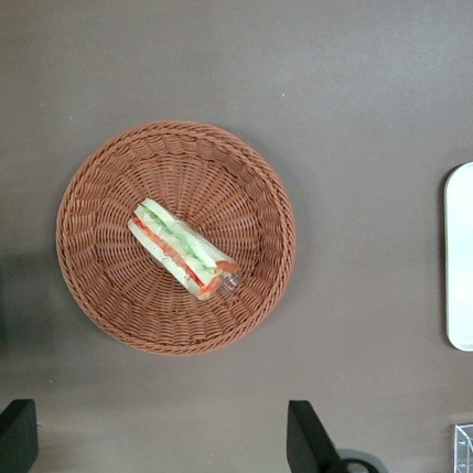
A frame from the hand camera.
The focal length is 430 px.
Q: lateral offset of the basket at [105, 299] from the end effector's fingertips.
Left: 10.7 cm
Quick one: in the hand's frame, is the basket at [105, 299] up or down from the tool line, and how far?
Down: 5.3 cm
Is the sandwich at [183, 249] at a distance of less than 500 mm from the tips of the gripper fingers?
Yes
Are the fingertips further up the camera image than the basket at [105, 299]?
No
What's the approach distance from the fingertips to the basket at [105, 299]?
40.2 cm
